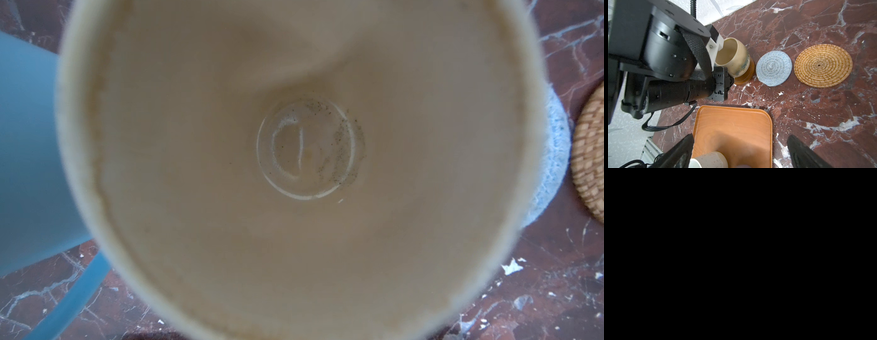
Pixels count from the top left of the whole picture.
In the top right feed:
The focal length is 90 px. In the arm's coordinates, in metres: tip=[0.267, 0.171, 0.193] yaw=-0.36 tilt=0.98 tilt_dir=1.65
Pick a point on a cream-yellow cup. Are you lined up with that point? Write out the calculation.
Cream-yellow cup: at (735, 61)
Spot straight below the gripper: (777, 130)
Error right in the picture ~ -0.058 m
Error up in the picture ~ 0.156 m
Picture right, in the arm's axes = (cos(yaw), sin(yaw)) = (cos(-0.36), sin(-0.36)) = (0.936, -0.352)
Picture up, in the arm's axes = (-sin(yaw), cos(yaw)) = (0.352, 0.936)
Move = error right * picture right + error up * picture up = -0.058 * (0.936, -0.352) + 0.156 * (0.352, 0.936) = (0.001, 0.166) m
New position = tip + move = (0.267, 0.171) + (0.001, 0.166) = (0.268, 0.337) m
Length of the move = sqrt(0.001**2 + 0.166**2) = 0.166 m
Lined up (within 0.02 m)? 0.166 >= 0.02, so no
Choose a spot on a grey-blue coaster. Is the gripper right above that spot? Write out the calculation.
Grey-blue coaster: at (773, 68)
Spot straight below the gripper: (777, 130)
Error right in the picture ~ 0.015 m (measured in the arm's xy plane; from this camera angle, the point appears left of the landing spot)
Error up in the picture ~ 0.161 m
Picture right, in the arm's axes = (cos(yaw), sin(yaw)) = (cos(-0.36), sin(-0.36)) = (0.936, -0.352)
Picture up, in the arm's axes = (-sin(yaw), cos(yaw)) = (0.352, 0.936)
Move = error right * picture right + error up * picture up = 0.015 * (0.936, -0.352) + 0.161 * (0.352, 0.936) = (0.071, 0.145) m
New position = tip + move = (0.267, 0.171) + (0.071, 0.145) = (0.338, 0.316) m
Length of the move = sqrt(0.071**2 + 0.145**2) = 0.161 m
Lined up (within 0.02 m)? 0.161 >= 0.02, so no
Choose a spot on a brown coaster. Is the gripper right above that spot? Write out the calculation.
Brown coaster: at (747, 77)
Spot straight below the gripper: (777, 130)
Error right in the picture ~ -0.069 m
Error up in the picture ~ 0.151 m
Picture right, in the arm's axes = (cos(yaw), sin(yaw)) = (cos(-0.36), sin(-0.36)) = (0.936, -0.352)
Picture up, in the arm's axes = (-sin(yaw), cos(yaw)) = (0.352, 0.936)
Move = error right * picture right + error up * picture up = -0.069 * (0.936, -0.352) + 0.151 * (0.352, 0.936) = (-0.011, 0.166) m
New position = tip + move = (0.267, 0.171) + (-0.011, 0.166) = (0.256, 0.337) m
Length of the move = sqrt((-0.011)**2 + 0.166**2) = 0.166 m
Lined up (within 0.02 m)? 0.166 >= 0.02, so no
